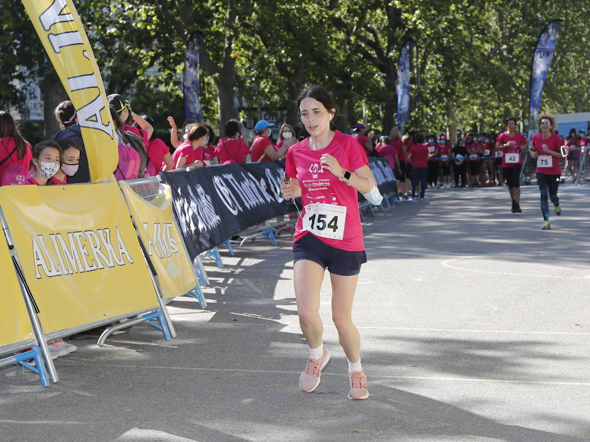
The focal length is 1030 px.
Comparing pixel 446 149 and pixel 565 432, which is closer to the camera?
pixel 565 432

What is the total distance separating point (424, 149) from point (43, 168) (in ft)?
68.0

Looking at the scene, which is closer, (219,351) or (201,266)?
(219,351)

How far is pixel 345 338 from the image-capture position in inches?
246

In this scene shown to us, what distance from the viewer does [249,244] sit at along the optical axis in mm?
16177

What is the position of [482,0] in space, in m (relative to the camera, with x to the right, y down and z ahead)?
(7.22, -8.50, 39.48)

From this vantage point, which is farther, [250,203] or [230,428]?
[250,203]

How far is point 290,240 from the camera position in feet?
55.1

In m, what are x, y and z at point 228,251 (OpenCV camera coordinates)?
(-0.96, 0.44, 14.80)

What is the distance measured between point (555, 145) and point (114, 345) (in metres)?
11.7

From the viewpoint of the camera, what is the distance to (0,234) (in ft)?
21.3

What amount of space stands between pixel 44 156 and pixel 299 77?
2638cm

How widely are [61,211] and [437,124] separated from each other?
1763 inches

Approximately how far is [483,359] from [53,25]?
168 inches

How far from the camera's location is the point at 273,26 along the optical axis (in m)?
31.3

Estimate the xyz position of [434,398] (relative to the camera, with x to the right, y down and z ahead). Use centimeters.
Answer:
(84, 107, 619)

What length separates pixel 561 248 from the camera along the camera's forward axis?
1461cm

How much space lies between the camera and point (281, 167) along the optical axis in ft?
56.4

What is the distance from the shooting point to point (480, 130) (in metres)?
71.0

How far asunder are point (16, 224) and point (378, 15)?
1407 inches

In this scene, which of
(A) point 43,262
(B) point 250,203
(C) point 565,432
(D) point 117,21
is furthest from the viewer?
(D) point 117,21

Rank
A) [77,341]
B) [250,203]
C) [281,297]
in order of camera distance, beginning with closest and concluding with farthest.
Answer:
[77,341] → [281,297] → [250,203]

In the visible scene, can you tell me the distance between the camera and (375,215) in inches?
897
